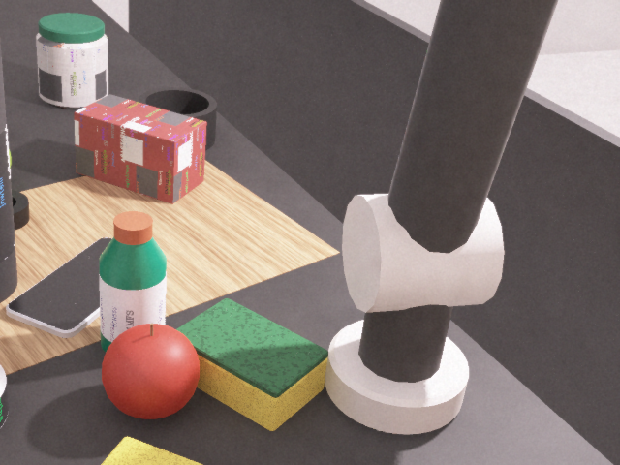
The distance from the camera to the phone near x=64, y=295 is 79.0 centimetres.
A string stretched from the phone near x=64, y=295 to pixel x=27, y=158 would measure 29.5 centimetres.
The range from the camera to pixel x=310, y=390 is 70.8 centimetres.
